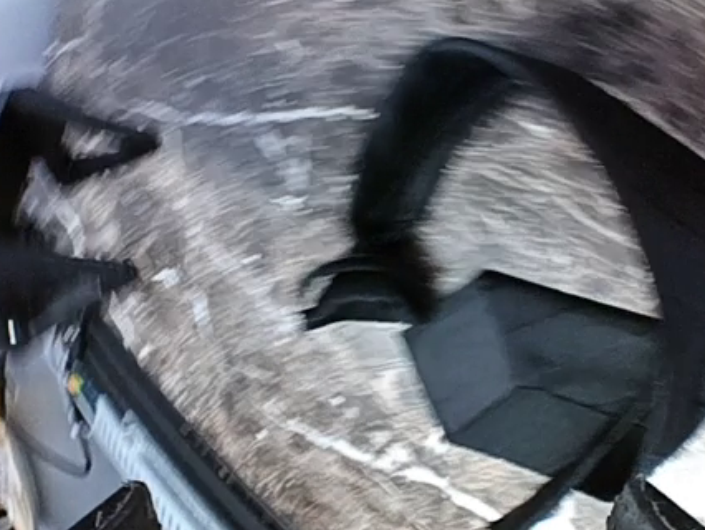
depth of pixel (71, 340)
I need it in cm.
It's about 51.1 centimeters away.
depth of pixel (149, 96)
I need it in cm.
It's about 40.2 centimeters away.
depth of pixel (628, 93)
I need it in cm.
It's about 18.1 centimeters away.
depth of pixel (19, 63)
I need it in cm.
It's about 59.3 centimeters away.
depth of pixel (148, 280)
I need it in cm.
It's about 41.1 centimeters away.
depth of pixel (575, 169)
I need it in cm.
It's about 19.7 centimeters away.
